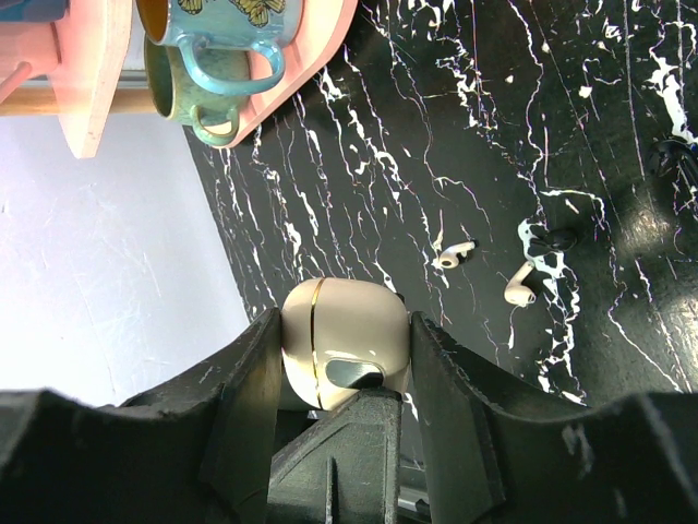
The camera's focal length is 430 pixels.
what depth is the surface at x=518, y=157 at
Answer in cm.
27.7 centimetres
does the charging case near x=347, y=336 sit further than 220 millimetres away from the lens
No
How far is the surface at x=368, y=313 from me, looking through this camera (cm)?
13.8 centimetres
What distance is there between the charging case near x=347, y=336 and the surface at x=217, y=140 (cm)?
35.4 centimetres
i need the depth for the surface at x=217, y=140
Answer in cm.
42.8 centimetres
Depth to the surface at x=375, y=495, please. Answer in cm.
15.4 centimetres
